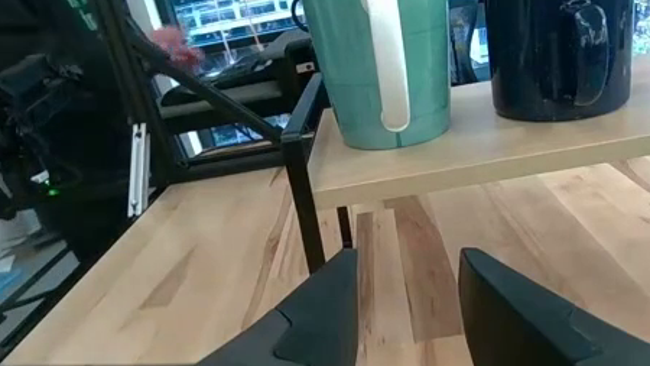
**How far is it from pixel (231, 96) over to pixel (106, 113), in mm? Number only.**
317

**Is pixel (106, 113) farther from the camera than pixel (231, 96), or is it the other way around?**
pixel (231, 96)

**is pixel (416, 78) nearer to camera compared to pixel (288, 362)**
No

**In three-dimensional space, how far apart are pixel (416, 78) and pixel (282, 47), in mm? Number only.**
886

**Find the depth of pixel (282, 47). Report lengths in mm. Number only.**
1111

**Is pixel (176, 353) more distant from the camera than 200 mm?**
Yes

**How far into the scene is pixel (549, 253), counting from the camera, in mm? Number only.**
398

